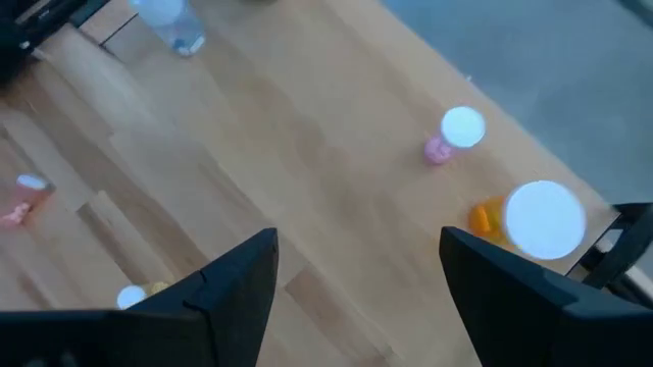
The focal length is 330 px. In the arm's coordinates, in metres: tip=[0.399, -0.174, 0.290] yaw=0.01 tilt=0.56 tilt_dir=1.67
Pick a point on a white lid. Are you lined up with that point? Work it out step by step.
White lid: pixel (543, 210)
Where the gripper would land: (359, 246)
Error right in the image: about 0.106 m
Error up in the image: about 0.019 m
Image right, in the arm's axes = (cos(yaw), sin(yaw)) = (cos(0.01), sin(0.01)) = (1.000, 0.010)
Image up, in the arm's axes = (-sin(yaw), cos(yaw)) = (-0.010, 1.000)
Move = error right * image right + error up * image up = 0.106 * (1.000, 0.010) + 0.019 * (-0.010, 1.000) = (0.106, 0.020) m
Target = tip + move = (0.399, -0.174) + (0.106, 0.020) = (0.505, -0.154) m
Distance to move = sqrt(0.106^2 + 0.020^2) = 0.108 m
Lined up (within 0.02 m)? 0.108 >= 0.02, so no
